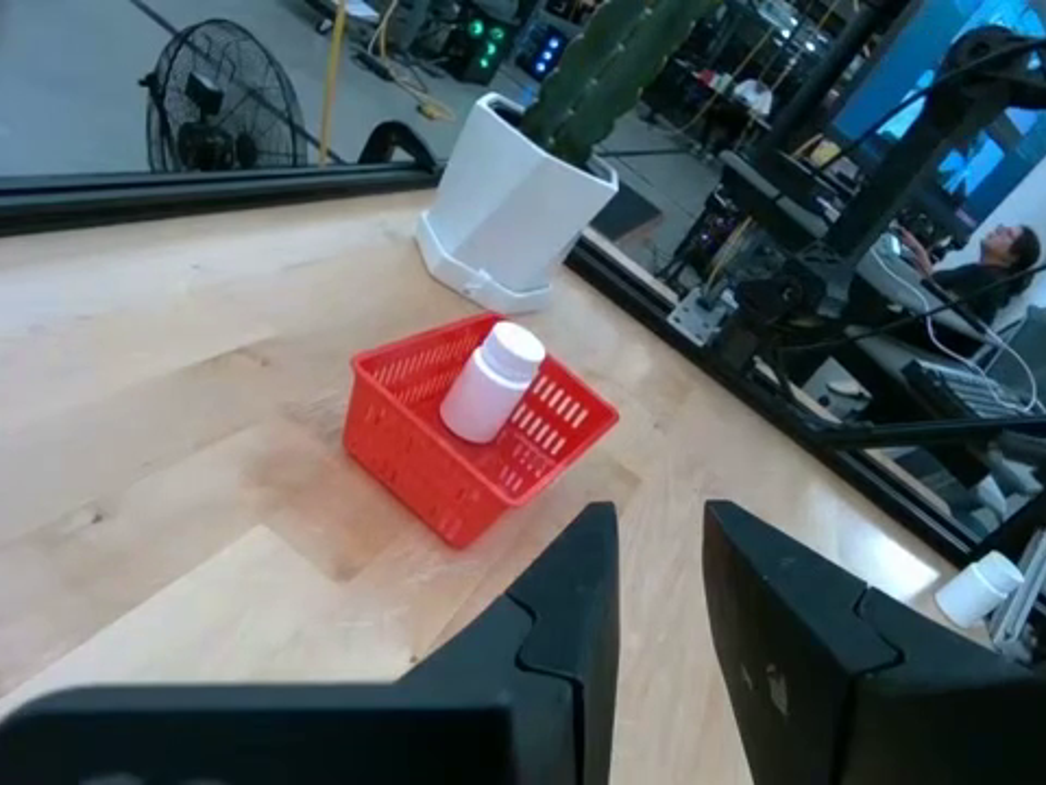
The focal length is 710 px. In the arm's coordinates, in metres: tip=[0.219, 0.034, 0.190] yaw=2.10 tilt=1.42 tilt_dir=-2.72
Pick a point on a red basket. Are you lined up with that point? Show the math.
Red basket: pixel (456, 480)
Going straight down, the gripper lands: below the image
Error right in the image ≈ 0.013 m
Error up in the image ≈ 0.199 m
Image right, in the arm's axes = (cos(yaw), sin(yaw)) = (cos(2.10), sin(2.10)) = (-0.505, 0.863)
Image up, in the arm's axes = (-sin(yaw), cos(yaw)) = (-0.863, -0.505)
Move = error right · image right + error up · image up = 0.013 · (-0.505, 0.863) + 0.199 · (-0.863, -0.505) = (-0.178, -0.089) m
New position = tip + move = (0.219, 0.034) + (-0.178, -0.089) = (0.041, -0.055) m
Length of the move = √((-0.178)² + (-0.089)²) = 0.199 m
Lined up (within 0.02 m)? 0.199 ≥ 0.02, so no
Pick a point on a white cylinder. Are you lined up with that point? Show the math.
White cylinder: pixel (493, 380)
Going straight down, the gripper lands: below the image
Error right in the image ≈ 0.015 m
Error up in the image ≈ 0.280 m
Image right, in the arm's axes = (cos(yaw), sin(yaw)) = (cos(2.10), sin(2.10)) = (-0.505, 0.863)
Image up, in the arm's axes = (-sin(yaw), cos(yaw)) = (-0.863, -0.505)
Move = error right · image right + error up · image up = 0.015 · (-0.505, 0.863) + 0.280 · (-0.863, -0.505) = (-0.249, -0.128) m
New position = tip + move = (0.219, 0.034) + (-0.249, -0.128) = (-0.030, -0.094) m
Length of the move = √((-0.249)² + (-0.128)²) = 0.280 m
Lined up (within 0.02 m)? 0.280 ≥ 0.02, so no
